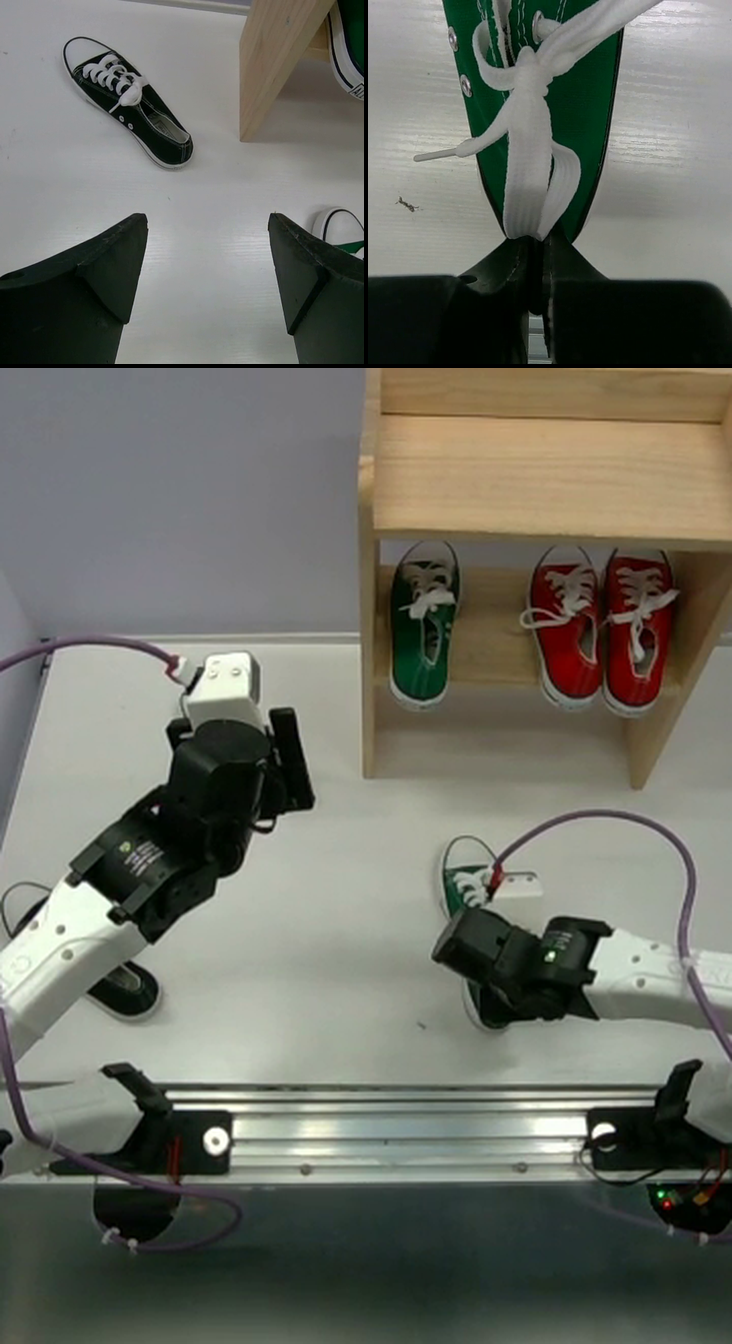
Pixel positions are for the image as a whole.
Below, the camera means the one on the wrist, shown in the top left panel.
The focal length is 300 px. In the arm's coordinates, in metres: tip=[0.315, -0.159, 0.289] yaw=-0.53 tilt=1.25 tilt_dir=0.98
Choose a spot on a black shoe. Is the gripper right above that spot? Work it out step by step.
Black shoe: pixel (126, 98)
Going straight down, the gripper lands at: (179, 266)
Gap right in the picture ≈ -0.077 m
Gap up in the picture ≈ 0.190 m
Picture right, in the arm's axes = (cos(yaw), sin(yaw)) = (cos(-0.53), sin(-0.53)) = (0.863, -0.506)
Picture up, in the arm's axes = (-sin(yaw), cos(yaw)) = (0.506, 0.863)
Move = gap right × picture right + gap up × picture up = -0.077 × (0.863, -0.506) + 0.190 × (0.506, 0.863) = (0.030, 0.203) m
New position = tip + move = (0.315, -0.159) + (0.030, 0.203) = (0.345, 0.044) m
Distance to move = √(0.030² + 0.203²) = 0.205 m
Lined up (within 0.02 m)? 0.205 ≥ 0.02, so no
